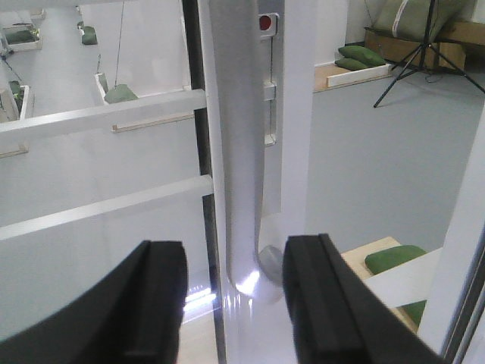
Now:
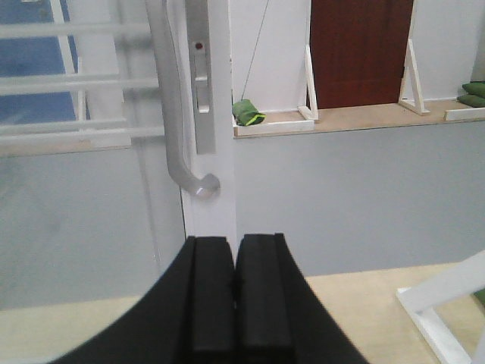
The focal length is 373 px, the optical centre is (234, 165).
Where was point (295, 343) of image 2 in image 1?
on the gripper
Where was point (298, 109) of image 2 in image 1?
[183, 89]
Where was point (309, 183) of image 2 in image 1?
hidden
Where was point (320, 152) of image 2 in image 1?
hidden
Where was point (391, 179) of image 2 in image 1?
hidden
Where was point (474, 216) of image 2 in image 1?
[366, 187]
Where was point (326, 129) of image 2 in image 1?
hidden
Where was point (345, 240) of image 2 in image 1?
hidden
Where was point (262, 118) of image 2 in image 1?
hidden
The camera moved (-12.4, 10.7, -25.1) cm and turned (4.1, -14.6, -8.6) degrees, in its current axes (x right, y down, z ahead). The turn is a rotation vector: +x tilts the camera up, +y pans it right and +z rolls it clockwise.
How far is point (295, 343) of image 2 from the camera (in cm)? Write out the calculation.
Match in image 1: it moves with the camera, so can't triangulate
Depth ≈ 7.1 cm
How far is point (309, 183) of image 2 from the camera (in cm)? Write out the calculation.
Match in image 1: hidden, so can't triangulate
Depth ≈ 220.2 cm
